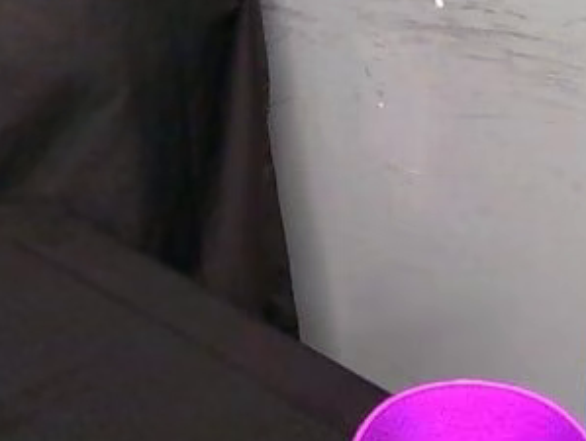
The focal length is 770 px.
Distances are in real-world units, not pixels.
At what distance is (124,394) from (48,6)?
434mm

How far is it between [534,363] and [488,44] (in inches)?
12.44

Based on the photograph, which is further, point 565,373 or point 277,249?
point 277,249

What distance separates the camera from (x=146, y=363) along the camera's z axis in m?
0.532

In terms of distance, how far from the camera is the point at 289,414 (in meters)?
0.467

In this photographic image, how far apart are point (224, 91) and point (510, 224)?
36.2 centimetres

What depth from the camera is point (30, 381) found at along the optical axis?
0.527 meters

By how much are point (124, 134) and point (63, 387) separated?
1.255 ft

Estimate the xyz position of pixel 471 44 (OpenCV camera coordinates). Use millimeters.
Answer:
(160, -158, 680)

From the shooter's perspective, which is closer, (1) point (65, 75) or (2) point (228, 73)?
(1) point (65, 75)

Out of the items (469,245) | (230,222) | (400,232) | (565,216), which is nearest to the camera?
(565,216)

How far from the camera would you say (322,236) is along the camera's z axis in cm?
97.1

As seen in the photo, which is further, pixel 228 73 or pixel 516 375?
pixel 228 73

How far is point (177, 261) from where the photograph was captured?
90.8 centimetres

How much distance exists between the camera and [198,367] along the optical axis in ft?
1.716

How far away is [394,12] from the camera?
0.746 m

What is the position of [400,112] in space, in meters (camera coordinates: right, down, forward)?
(0.111, -0.110, 0.784)

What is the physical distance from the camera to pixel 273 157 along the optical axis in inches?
36.26

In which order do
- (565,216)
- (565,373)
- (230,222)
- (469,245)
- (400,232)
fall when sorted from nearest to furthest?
(565,216) → (565,373) → (469,245) → (400,232) → (230,222)

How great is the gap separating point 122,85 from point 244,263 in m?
0.242

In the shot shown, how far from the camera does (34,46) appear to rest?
0.785 meters

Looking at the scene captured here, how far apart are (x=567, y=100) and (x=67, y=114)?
1.608 feet

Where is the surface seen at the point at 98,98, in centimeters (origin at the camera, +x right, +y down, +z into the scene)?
(-19.2, -12.2, 82.5)
